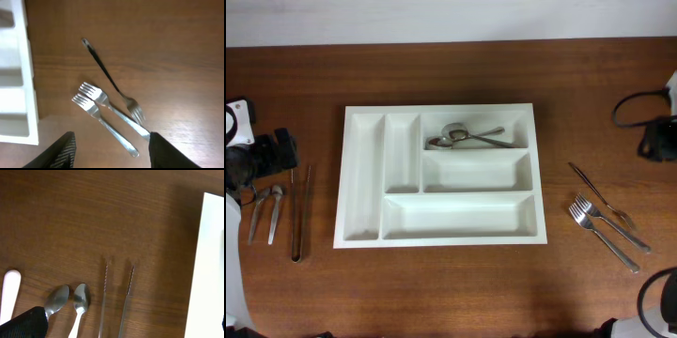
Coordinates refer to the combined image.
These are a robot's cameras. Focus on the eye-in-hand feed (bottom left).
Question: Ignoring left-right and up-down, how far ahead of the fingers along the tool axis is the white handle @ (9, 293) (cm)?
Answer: It's 14.0 cm.

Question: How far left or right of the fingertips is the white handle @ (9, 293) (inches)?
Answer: Something like 7.2 in left.

